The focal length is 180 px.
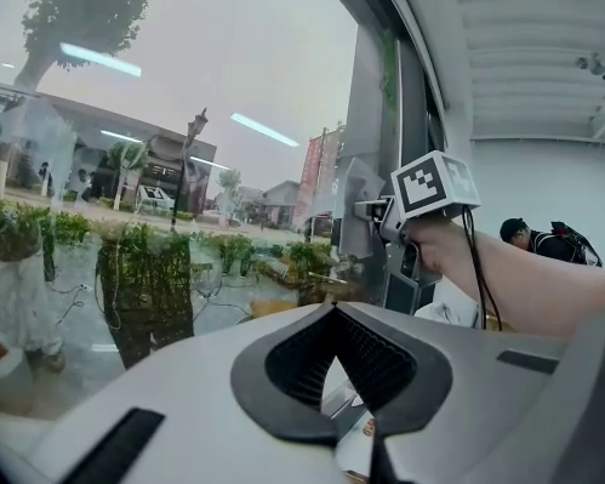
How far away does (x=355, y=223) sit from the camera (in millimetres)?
316

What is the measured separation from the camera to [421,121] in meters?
0.621

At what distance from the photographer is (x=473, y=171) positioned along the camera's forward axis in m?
1.142

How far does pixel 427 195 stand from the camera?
16.4cm

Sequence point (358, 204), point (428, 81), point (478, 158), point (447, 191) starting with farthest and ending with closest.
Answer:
point (478, 158) → point (428, 81) → point (358, 204) → point (447, 191)

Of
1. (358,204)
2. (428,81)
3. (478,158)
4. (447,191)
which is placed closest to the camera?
(447,191)

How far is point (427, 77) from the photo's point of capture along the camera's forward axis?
613 millimetres

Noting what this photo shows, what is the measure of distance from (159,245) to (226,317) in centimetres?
21.7

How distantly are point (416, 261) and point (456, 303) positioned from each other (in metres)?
1.454

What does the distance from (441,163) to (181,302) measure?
497mm

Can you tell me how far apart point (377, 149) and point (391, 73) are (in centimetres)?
49.4

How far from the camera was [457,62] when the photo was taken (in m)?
0.674

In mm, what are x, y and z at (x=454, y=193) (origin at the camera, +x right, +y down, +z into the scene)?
(153, -45, 143)

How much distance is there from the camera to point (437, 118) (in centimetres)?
93.8

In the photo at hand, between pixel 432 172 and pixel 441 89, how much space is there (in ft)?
6.103

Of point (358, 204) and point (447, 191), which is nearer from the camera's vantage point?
point (447, 191)

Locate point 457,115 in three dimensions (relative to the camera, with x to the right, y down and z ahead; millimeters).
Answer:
(1440, -1154, 1082)

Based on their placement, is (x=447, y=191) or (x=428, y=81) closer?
(x=447, y=191)

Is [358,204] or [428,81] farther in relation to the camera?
[428,81]

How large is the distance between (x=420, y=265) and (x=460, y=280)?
0.183 ft

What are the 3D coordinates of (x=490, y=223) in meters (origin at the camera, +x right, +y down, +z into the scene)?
(1.693, -0.102, 1.148)

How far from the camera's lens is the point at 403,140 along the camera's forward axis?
67.2 centimetres

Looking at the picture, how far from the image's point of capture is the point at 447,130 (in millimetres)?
1175
